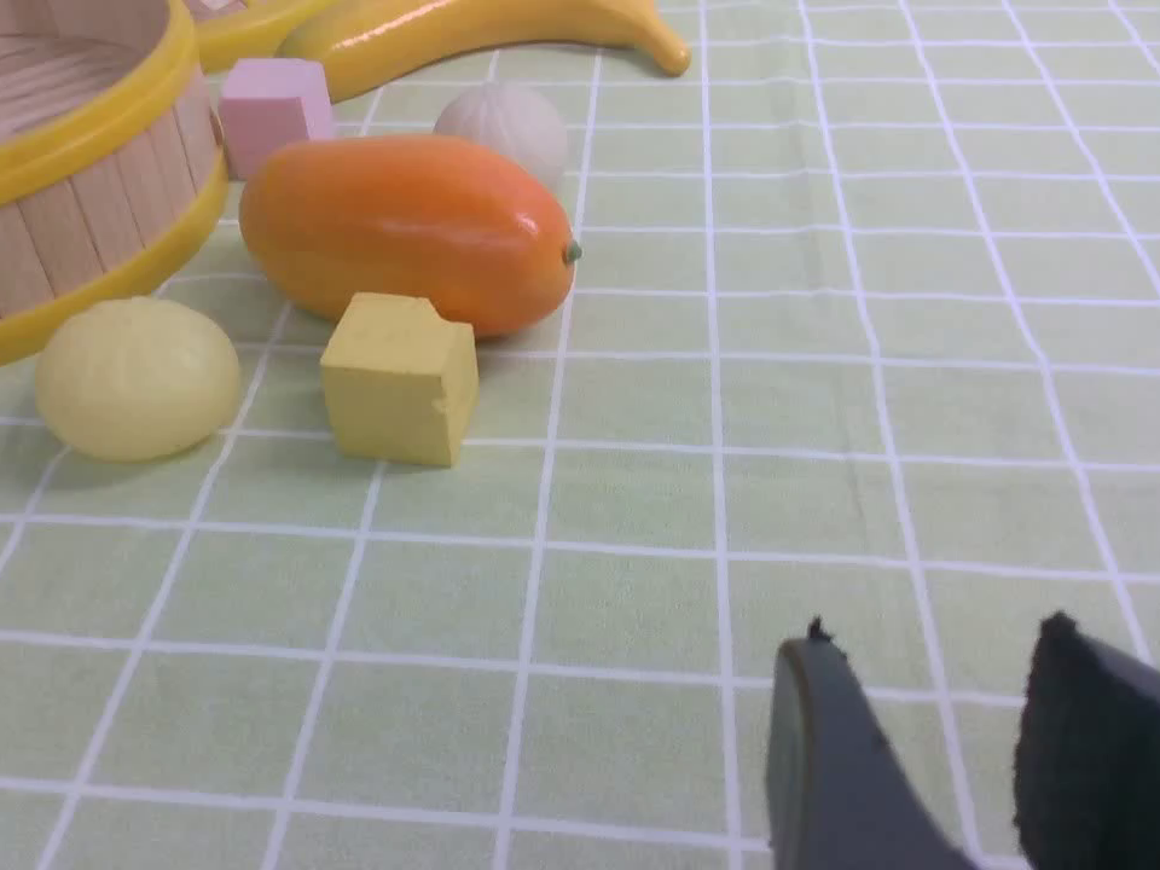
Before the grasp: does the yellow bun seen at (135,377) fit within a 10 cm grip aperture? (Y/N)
Y.
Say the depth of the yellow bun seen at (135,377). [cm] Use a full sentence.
In camera coordinates, the yellow bun seen at (135,377) has a depth of 30.6 cm.
